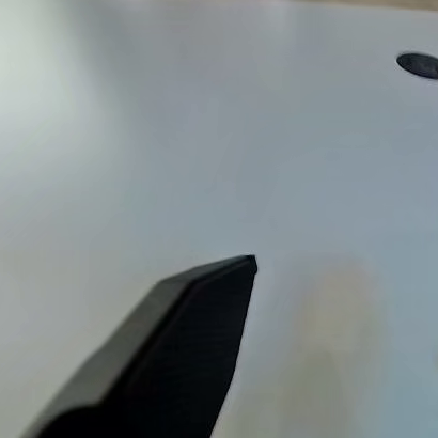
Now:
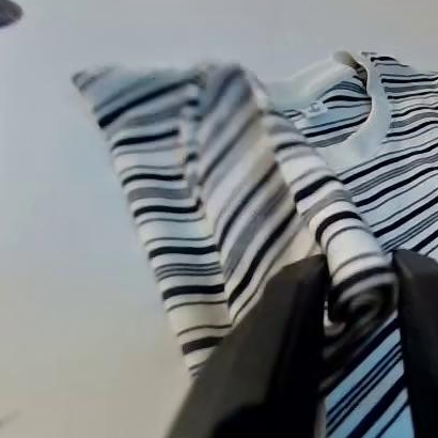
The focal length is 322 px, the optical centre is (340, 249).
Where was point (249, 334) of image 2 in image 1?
on the gripper
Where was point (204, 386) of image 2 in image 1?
on the gripper
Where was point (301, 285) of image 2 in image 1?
on the gripper
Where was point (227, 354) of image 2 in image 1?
on the gripper
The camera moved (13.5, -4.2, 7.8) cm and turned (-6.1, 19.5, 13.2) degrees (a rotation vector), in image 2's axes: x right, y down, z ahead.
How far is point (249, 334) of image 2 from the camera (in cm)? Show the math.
Match in image 1: it moves with the camera, so can't triangulate
Depth ≈ 6.4 cm
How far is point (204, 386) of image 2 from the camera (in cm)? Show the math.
Match in image 1: it moves with the camera, so can't triangulate
Depth ≈ 5.6 cm
